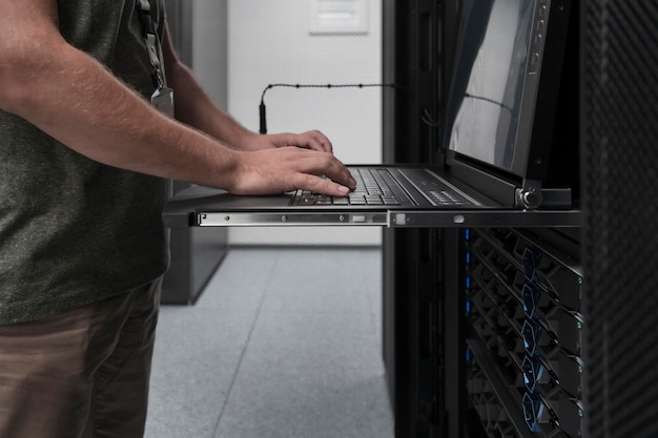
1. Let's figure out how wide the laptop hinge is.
0.03 m
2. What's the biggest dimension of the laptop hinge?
0.07 m
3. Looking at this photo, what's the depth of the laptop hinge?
1.34 m
